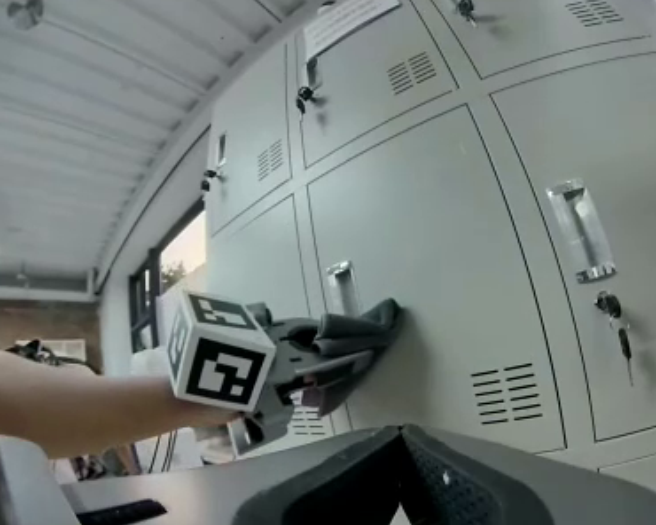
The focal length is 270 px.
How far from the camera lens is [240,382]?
199mm

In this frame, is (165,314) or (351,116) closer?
(351,116)

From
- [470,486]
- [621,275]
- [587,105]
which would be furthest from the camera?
[587,105]

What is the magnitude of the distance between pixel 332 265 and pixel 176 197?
256.8 centimetres

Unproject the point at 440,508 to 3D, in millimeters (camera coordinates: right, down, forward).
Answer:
(32, 79, 60)

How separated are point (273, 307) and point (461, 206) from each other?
1.050 feet

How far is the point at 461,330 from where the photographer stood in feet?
0.824

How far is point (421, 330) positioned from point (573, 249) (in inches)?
7.29

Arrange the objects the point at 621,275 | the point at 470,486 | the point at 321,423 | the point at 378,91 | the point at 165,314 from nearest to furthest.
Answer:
the point at 470,486, the point at 621,275, the point at 321,423, the point at 378,91, the point at 165,314

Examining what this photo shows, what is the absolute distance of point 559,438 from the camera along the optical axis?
0.537ft

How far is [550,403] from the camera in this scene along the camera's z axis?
179 millimetres

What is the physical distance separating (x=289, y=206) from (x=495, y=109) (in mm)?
330

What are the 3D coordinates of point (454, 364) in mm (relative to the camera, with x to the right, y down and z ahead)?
(133, 109, 250)

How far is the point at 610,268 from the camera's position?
0.165 metres

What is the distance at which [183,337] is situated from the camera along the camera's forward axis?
191mm

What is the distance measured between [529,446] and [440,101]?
0.427 m

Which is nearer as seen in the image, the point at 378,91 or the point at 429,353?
the point at 429,353

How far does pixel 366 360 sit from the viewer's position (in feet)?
0.903

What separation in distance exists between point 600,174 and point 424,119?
0.730 ft

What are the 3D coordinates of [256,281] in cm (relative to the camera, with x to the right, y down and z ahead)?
(-12.7, 3.1, 48.0)

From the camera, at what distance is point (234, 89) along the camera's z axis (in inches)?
27.46

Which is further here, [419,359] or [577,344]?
[419,359]

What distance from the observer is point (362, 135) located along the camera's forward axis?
0.380 metres
